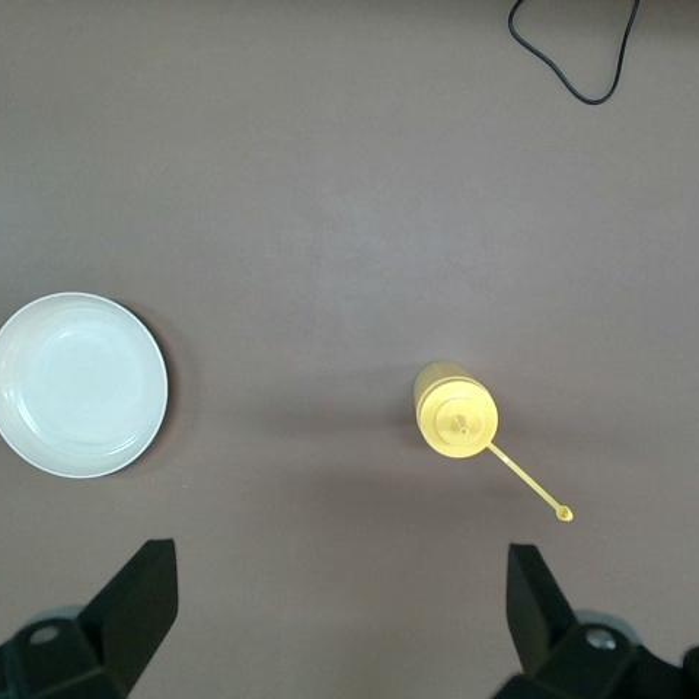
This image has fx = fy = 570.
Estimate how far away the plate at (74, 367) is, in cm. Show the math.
Physical span ≈ 19.7 cm
Opposite edges: (76, 293), (76, 476)
Span in the image = 476 - 293 = 183 px
Distance = focal length * physical span / span in the image = 570 * 19.7 / 183 = 61.4 cm
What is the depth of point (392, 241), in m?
0.59
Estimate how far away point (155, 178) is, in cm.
59.9
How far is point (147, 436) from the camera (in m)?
0.60
